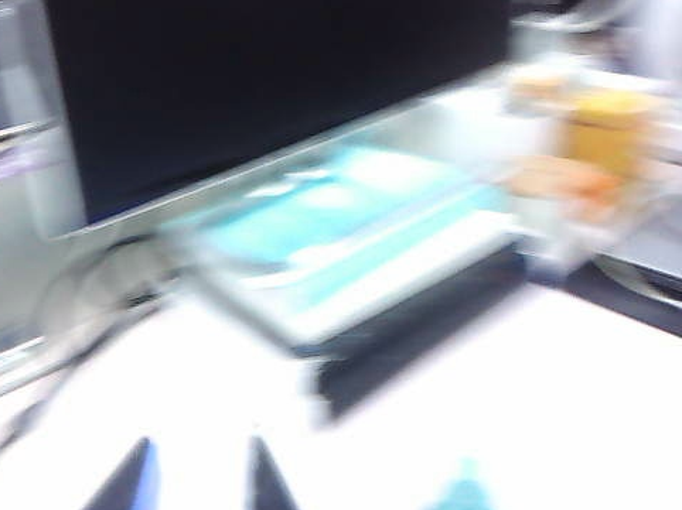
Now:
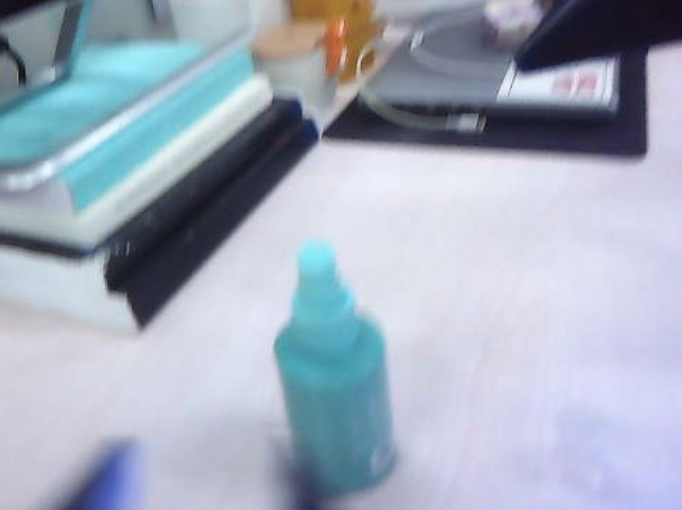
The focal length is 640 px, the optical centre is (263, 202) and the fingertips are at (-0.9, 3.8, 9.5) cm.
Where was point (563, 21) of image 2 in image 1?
out of view
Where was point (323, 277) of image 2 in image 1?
[472, 489]
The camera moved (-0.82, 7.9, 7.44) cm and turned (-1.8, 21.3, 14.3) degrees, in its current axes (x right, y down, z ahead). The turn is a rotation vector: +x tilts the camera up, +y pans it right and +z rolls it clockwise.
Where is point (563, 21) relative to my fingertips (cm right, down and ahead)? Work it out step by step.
In image 1: out of view, so can't triangulate
Estimated depth: about 28.8 cm
Right of the camera = (x - centre x) * depth / focal length = (563 - 263) * 28.8 / 640 = 13.5 cm
Down from the camera = (y - centre y) * depth / focal length = (21 - 202) * 28.8 / 640 = -8.1 cm
Offset = (right, down, depth) - fingertips = (13.5, -8.1, 28.8) - (-0.9, 3.8, 9.5) = (14.4, -11.9, 19.3) cm
Between the fingers? no
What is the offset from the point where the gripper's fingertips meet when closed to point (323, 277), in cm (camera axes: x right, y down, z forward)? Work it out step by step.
In image 1: (472, 489)
Lens distortion: small
Corrected for the turn = (472, 489) rotated by (1.8, -21.3, -14.3) degrees = (285, 420)
Shift in y = 420 - 277 = 143 px
Pixels from centre = 420 - 202 = 218 px
Depth = (focal length * move down - pixels from centre * move ahead) / shift = (640 * 7.9 - 218 * 7.44) / 143 = (5056 - 1621.92) / 143 = 3434.08 / 143 = 24.0 cm
Right of the camera = (x - centre x) * depth / focal length = (323 - 263) * 24.0 / 640 = 2.2 cm
Down from the camera = (y - centre y) * depth / focal length = (277 - 202) * 24.0 / 640 = 2.8 cm
Offset = (right, down, depth) - fingertips = (2.2, 2.8, 24.0) - (-0.9, 3.8, 9.5) = (3.1, -1.0, 14.5) cm
Between the fingers? no
